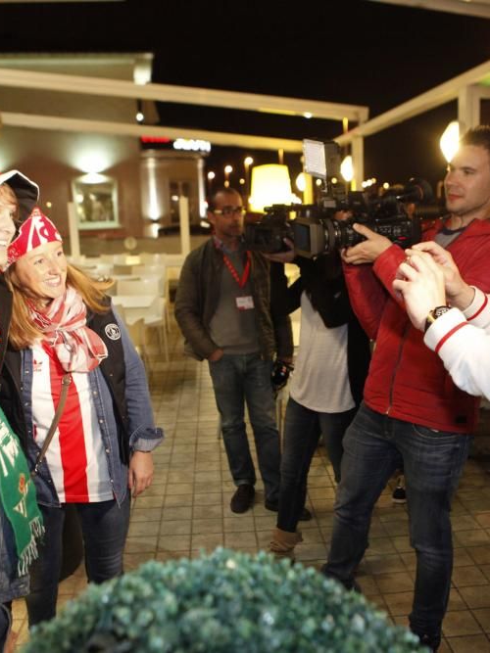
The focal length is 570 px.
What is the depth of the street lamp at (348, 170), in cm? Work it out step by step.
Endpoints: (348, 155), (348, 182)
Physical size ≈ 26.6 cm
Apparent size = 182 - 155 = 27 px
Depth = focal length * physical size / apparent size = 570 * 26.6 / 27 = 561.6 cm
